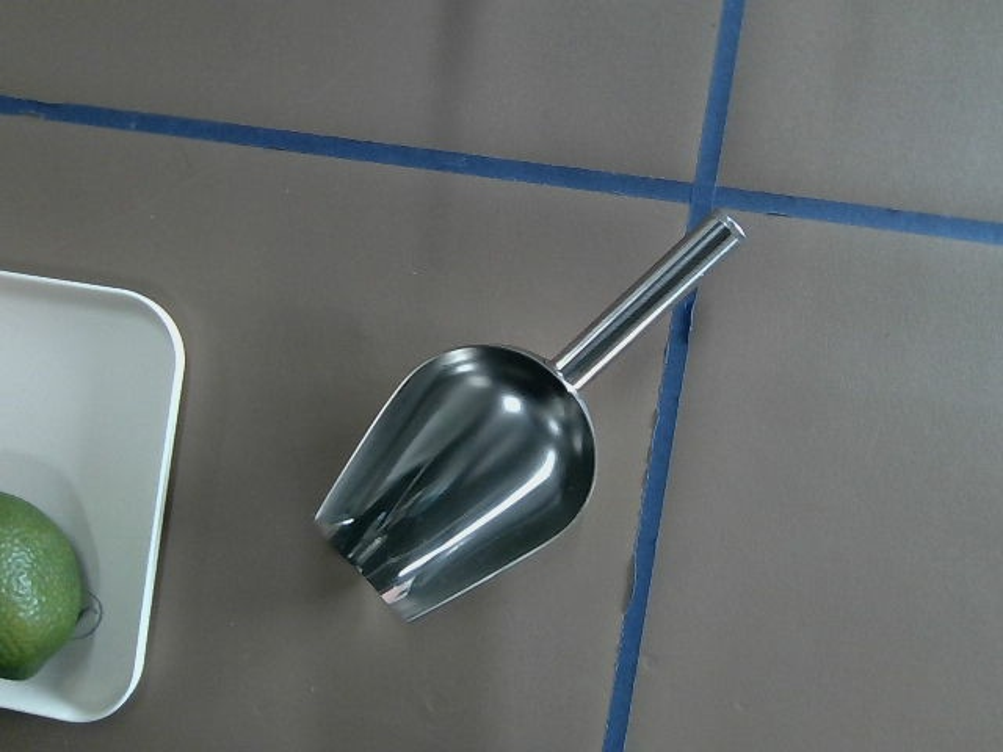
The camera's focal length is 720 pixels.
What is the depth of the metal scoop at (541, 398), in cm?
33.3
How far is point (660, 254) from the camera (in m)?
0.353
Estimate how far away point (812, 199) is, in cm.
34.7
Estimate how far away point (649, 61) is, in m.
0.350
